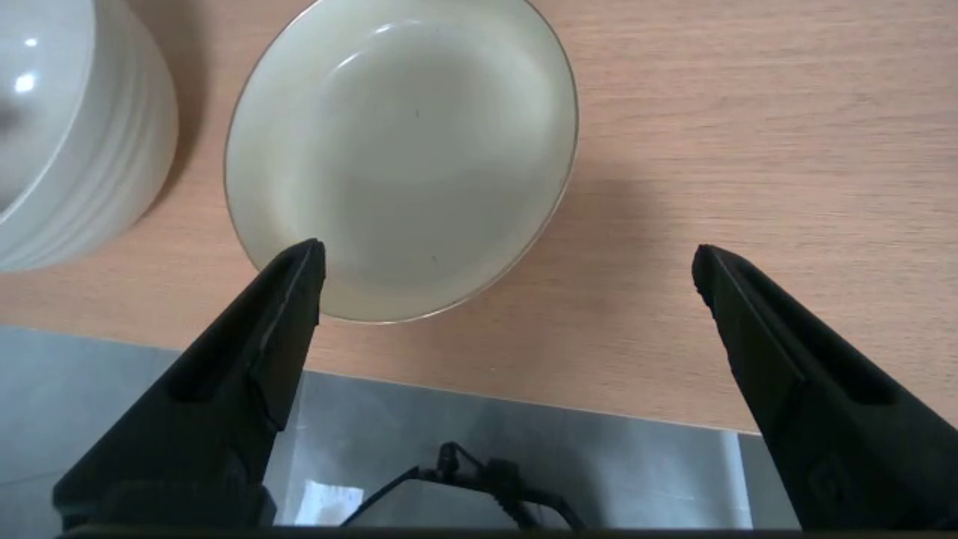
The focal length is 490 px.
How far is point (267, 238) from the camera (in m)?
0.193
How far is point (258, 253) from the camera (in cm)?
18.6
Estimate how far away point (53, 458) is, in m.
0.543
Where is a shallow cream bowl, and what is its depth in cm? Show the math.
Location: (401, 157)
Edges: (225, 161), (572, 161)
Size in the image = 572 - 225 = 347 px
Actual size: about 13.5 cm
Depth = focal length * actual size / size in the image = 490 * 13.5 / 347 = 19.1 cm
